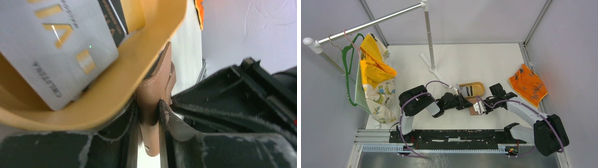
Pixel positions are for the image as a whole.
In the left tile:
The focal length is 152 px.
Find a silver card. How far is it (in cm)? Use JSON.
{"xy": [52, 45], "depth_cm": 6.4}
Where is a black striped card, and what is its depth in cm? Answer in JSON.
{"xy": [112, 17], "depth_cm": 9.6}
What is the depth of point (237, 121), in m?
0.156
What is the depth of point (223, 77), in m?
0.183
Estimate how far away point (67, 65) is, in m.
0.071
